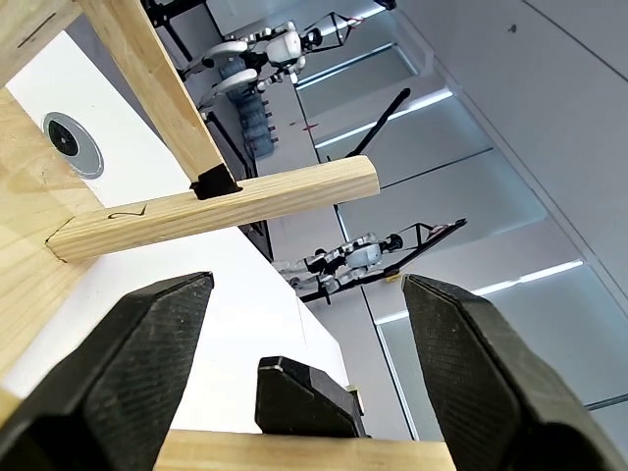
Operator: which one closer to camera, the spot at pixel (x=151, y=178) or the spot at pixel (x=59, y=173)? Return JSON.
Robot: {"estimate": "spot at pixel (x=59, y=173)"}
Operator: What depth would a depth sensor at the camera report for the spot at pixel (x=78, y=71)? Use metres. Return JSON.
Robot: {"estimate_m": 0.273}
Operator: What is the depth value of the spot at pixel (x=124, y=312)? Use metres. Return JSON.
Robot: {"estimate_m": 0.064}
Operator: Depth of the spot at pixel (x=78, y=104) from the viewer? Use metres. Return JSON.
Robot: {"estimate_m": 0.263}
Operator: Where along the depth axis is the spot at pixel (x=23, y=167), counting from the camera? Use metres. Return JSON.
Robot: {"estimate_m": 0.190}
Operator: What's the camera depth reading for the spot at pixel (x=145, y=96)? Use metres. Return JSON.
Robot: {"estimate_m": 0.181}
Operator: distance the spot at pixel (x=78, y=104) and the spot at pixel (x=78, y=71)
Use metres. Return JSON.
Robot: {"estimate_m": 0.039}
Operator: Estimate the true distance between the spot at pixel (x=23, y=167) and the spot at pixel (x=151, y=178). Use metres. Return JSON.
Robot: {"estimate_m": 0.150}
